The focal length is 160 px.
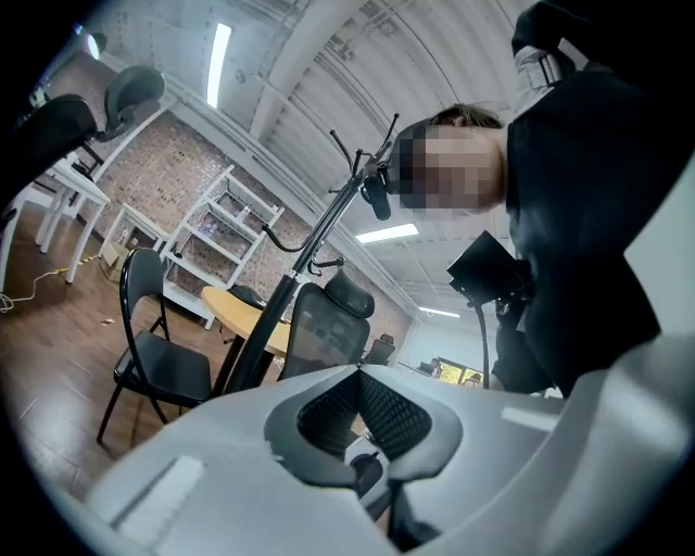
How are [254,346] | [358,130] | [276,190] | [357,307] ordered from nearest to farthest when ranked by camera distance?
[254,346], [357,307], [358,130], [276,190]

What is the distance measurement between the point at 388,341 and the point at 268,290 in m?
2.36

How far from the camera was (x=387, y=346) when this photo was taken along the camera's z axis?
285.5 centimetres

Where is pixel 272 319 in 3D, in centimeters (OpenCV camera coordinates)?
(-19.6, 9.1, 36.6)

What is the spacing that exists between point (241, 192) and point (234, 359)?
1.92m

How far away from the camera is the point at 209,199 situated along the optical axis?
131.2cm

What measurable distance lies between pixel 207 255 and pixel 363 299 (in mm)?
2229

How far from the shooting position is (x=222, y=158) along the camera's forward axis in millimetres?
1567

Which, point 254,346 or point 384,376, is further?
point 254,346

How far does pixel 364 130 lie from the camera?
1467mm

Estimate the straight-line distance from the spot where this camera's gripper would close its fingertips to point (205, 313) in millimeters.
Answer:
2266

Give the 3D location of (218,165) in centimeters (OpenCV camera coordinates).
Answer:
(-183.8, -160.6, 157.0)

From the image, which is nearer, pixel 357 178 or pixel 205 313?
pixel 357 178

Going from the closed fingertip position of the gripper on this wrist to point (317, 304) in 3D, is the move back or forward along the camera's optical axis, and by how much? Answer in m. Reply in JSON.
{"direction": "forward", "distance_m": 0.487}

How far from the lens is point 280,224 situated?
2.41 m

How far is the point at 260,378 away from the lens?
635 millimetres

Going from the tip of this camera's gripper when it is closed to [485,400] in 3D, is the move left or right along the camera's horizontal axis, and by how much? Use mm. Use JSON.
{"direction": "right", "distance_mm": 53}

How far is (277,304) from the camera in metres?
0.37

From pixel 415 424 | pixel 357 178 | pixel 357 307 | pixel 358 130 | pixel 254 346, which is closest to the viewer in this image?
pixel 415 424

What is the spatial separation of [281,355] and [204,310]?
180.8 centimetres

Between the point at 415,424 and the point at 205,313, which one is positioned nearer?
the point at 415,424

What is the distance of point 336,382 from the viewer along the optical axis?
0.08 meters

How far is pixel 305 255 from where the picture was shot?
413mm

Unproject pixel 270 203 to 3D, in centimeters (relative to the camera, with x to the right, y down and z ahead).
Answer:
(-125.9, -121.4, 221.2)

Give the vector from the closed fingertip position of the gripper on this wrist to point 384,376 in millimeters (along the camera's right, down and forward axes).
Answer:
(11, 3, -22)
